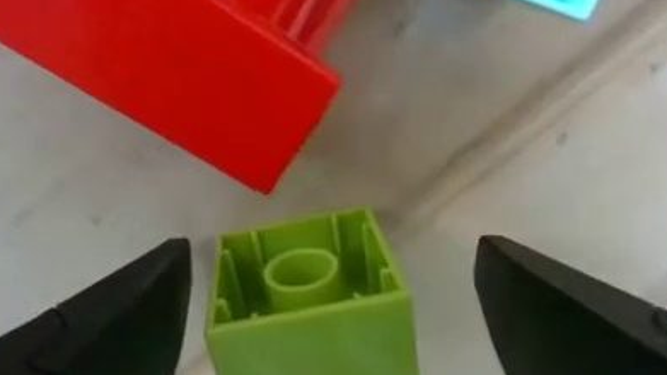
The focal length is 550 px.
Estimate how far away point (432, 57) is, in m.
0.10
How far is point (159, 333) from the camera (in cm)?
8.7
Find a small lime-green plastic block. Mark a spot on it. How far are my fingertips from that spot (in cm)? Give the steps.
Where the fingertips would meet: pixel (339, 258), depth ~ 11.0 cm
Small lime-green plastic block: pixel (309, 311), depth ~ 8.7 cm
Forward = object depth - fingertip depth = 8.7 - 11.0 = -2.3 cm
Right of the fingertips ~ -0.7 cm
Down from the fingertips ~ 0.5 cm
Distance = sqrt(forward**2 + right**2 + down**2) = sqrt((-2.3)**2 + (-0.7)**2 + 0.5**2) = 2.5 cm
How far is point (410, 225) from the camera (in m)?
0.11
